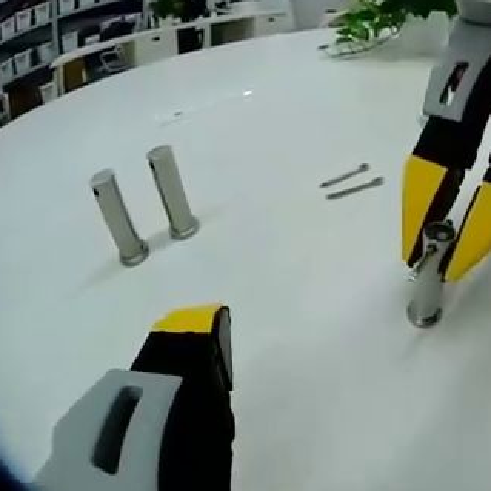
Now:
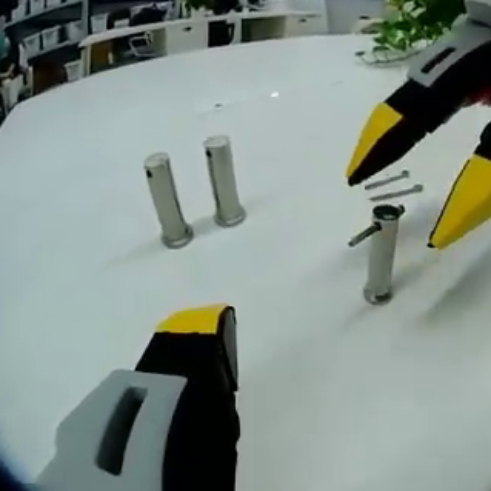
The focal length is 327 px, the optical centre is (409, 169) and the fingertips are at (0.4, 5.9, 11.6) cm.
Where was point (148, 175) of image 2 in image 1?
[95, 193]
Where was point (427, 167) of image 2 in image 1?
[389, 158]
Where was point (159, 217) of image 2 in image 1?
[113, 236]
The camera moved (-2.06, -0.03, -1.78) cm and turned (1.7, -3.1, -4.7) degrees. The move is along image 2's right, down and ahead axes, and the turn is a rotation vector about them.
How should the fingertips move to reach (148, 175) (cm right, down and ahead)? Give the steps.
In image 1: (95, 193)
Lens distortion: too large to triangulate
Depth ≈ 15.6 cm
Right of the camera ≈ -16.4 cm
Down from the camera ≈ 0.4 cm
From the fingertips = (right, down, depth) - fingertips = (-16.4, 0.4, 15.6) - (0.4, 5.9, 11.6) = (-16.8, -5.5, 4.0) cm
Is that point where the fingertips would close? no
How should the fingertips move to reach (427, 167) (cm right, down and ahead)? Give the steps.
In image 1: (389, 158)
Lens distortion: small
Without the rotation = (389, 158) rotated by (-1.7, 3.1, 4.7) degrees = (407, 167)
Shift in x = 407 - 427 = -20 px
Pixels from centre = 407 - 409 = -2 px
Depth = (focal length · move right - pixels from centre · move ahead) / shift = (327 · (-2.06) - (-2) · (-1.78)) / (-20) = (-673.62 - 3.56) / (-20) = -677.18 / (-20) = 33.9 cm
Right of the camera = (x - centre x) · depth / focal length = (427 - 409) · 33.9 / 327 = 1.9 cm
Down from the camera = (y - centre y) · depth / focal length = (167 - 169) · 33.9 / 327 = -0.2 cm
From the fingertips = (right, down, depth) - fingertips = (1.9, -0.2, 33.9) - (0.4, 5.9, 11.6) = (1.5, -6.1, 22.3) cm
Is that point where the fingertips would close? no
